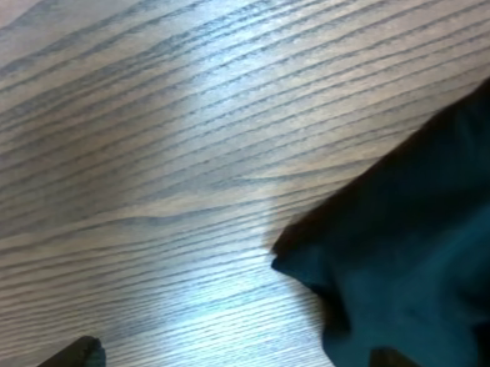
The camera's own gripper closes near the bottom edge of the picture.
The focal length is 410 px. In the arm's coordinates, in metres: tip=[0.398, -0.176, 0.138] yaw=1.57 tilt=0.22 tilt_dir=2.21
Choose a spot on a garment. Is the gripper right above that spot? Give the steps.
Garment: pixel (439, 252)
Going straight down, the gripper lands at: (192, 193)
Gap right in the image: about 0.146 m
Gap up in the image: about -0.036 m
Image right, in the arm's axes = (cos(yaw), sin(yaw)) = (cos(1.57), sin(1.57)) = (0.001, 1.000)
Image up, in the arm's axes = (-sin(yaw), cos(yaw)) = (-1.000, 0.001)
Move = gap right * image right + gap up * image up = 0.146 * (0.001, 1.000) + (-0.036) * (-1.000, 0.001) = (0.036, 0.146) m
Goal = tip + move = (0.398, -0.176) + (0.036, 0.146) = (0.434, -0.030) m
Distance to move = sqrt(0.036^2 + 0.146^2) = 0.150 m
Lined up (within 0.02 m)? 0.150 >= 0.02, so no
